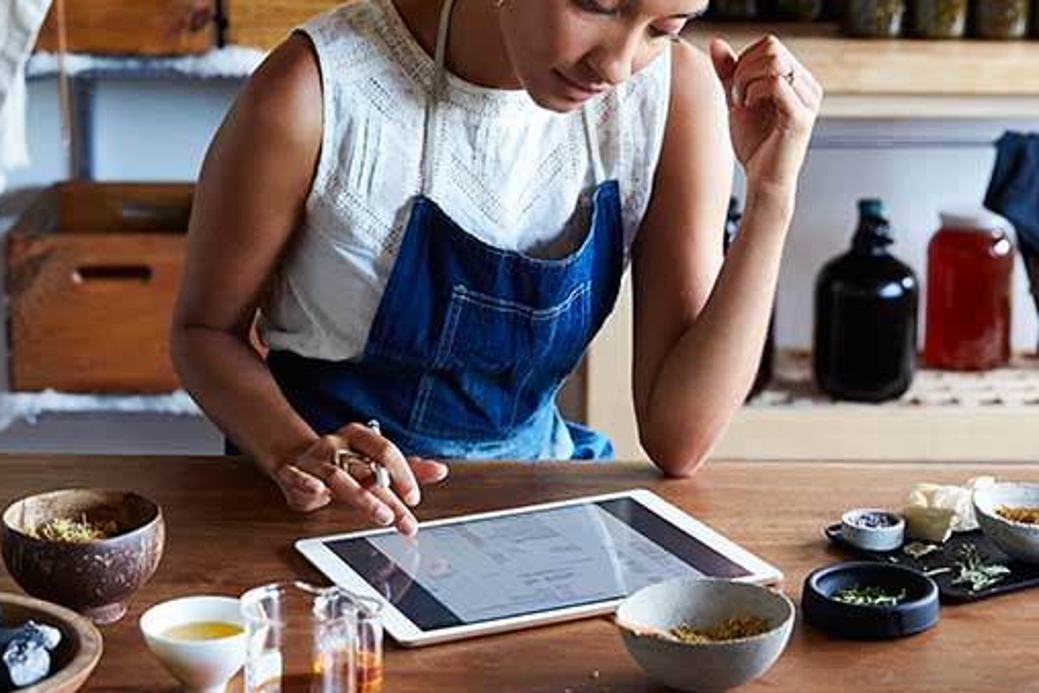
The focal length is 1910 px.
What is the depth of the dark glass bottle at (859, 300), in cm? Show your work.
Edge pixels: (870, 198), (864, 403)
Actual span ~ 35.3 cm
Apparent span = sqrt((870 - 864)**2 + (403 - 198)**2) = 205 px
Distance = focal length * actual span / apparent span = 1910 * 35.3 / 205 = 328.9 cm
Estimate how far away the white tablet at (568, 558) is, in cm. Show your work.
Edge pixels: (296, 542), (781, 576)
Actual span ~ 39.2 cm
Apparent span = sqrt((781 - 296)**2 + (576 - 542)**2) = 486 px
Distance = focal length * actual span / apparent span = 1910 * 39.2 / 486 = 154.1 cm
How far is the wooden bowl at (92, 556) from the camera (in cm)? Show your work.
Edge pixels: (0, 551), (164, 551)
Actual span ~ 12.0 cm
Apparent span = 164 - 0 = 164 px
Distance = focal length * actual span / apparent span = 1910 * 12.0 / 164 = 139.8 cm
